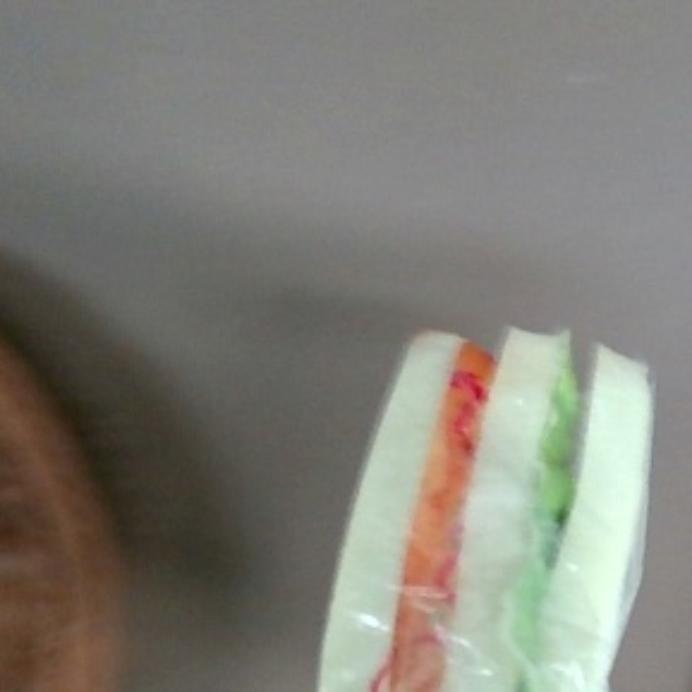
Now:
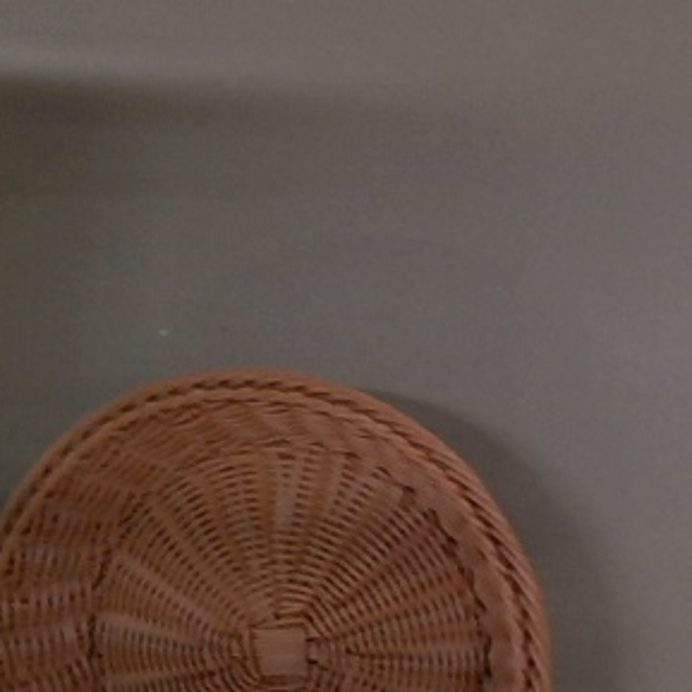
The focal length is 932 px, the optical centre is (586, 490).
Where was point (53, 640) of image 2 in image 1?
out of view
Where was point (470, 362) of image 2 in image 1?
[27, 202]
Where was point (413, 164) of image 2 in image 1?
out of view
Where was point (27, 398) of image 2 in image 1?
out of view
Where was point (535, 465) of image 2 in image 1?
[115, 352]
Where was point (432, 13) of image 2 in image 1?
out of view
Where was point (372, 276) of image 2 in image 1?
out of view
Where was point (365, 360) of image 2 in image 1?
out of view
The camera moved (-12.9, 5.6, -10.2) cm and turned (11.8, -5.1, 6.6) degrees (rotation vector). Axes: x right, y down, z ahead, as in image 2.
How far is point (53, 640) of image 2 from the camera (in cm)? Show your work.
Match in image 1: out of view, so can't triangulate
Depth ≈ 47.9 cm
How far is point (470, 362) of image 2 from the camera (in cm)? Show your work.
Match in image 1: (27, 202)
Lens distortion: small
Without the rotation = (27, 202) rotated by (-11.8, 5.1, -6.6) degrees = (134, 466)
Parallax in x = 134 − 470 = -336 px
Pixels from centre = 134 − 586 = -452 px
Depth = (focal length × move right − pixels from centre × move ahead) / parallax = (932 × (-12.9) − (-452) × (-10.2)) / (-336) = (-12022.8 − 4610.4) / (-336) = -16633.2 / (-336) = 49.5 cm
